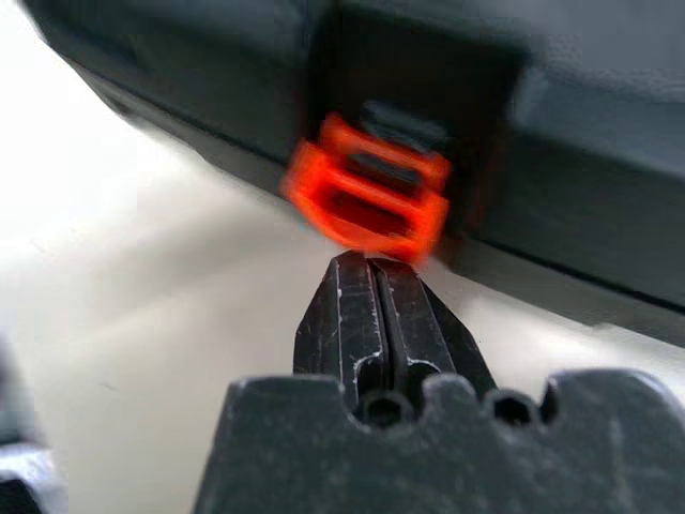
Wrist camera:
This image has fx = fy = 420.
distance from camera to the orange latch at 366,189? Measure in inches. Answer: 2.9 inches
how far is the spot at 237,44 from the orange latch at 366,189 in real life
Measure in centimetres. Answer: 3.1 centimetres
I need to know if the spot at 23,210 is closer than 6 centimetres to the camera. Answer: no
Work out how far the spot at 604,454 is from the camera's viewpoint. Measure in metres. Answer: 0.044 metres
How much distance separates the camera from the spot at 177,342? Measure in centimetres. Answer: 10.6 centimetres
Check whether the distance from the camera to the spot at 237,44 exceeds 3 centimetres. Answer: yes
